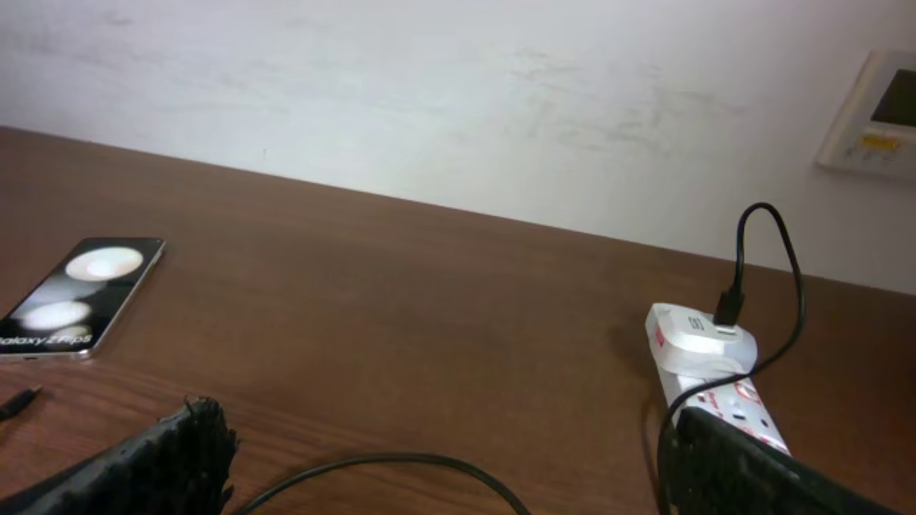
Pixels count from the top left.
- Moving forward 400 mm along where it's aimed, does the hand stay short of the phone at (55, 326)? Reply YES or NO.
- NO
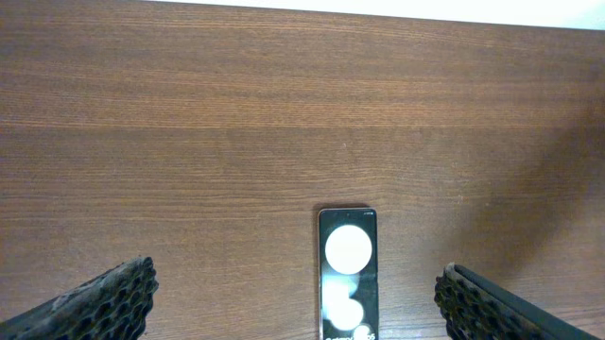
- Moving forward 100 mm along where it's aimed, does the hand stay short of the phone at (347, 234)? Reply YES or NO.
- YES
